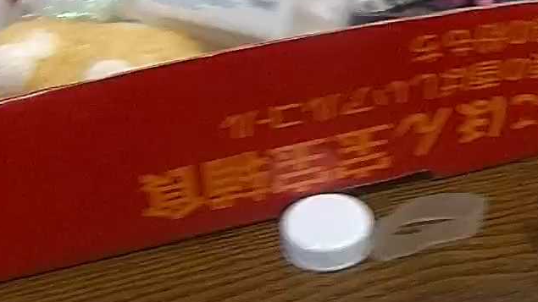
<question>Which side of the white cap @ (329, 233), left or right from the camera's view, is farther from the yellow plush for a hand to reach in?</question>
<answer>Right</answer>
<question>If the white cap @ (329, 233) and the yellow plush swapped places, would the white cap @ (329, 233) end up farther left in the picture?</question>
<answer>Yes</answer>
